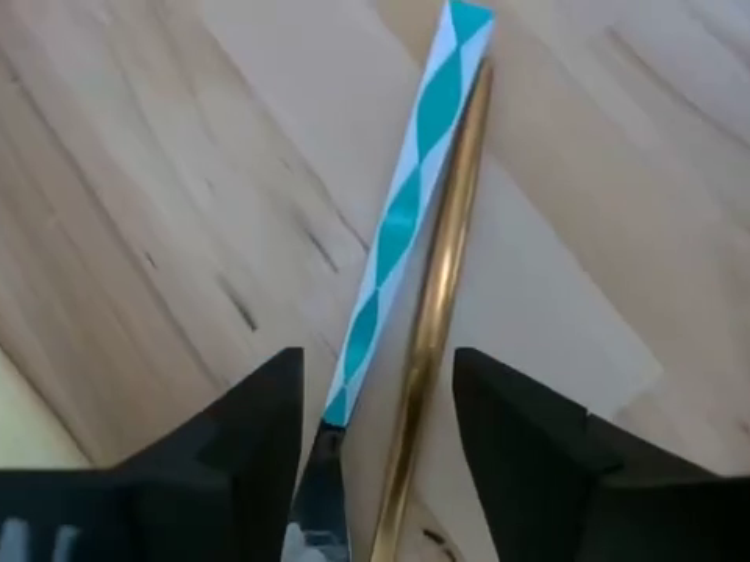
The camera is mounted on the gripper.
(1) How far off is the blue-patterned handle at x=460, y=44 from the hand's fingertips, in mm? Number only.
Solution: 89
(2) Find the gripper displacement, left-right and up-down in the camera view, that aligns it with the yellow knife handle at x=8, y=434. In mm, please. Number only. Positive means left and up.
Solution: (+97, -28)
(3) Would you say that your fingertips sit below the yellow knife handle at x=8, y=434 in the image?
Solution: no
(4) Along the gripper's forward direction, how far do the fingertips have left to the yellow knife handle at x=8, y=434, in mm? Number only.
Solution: 14
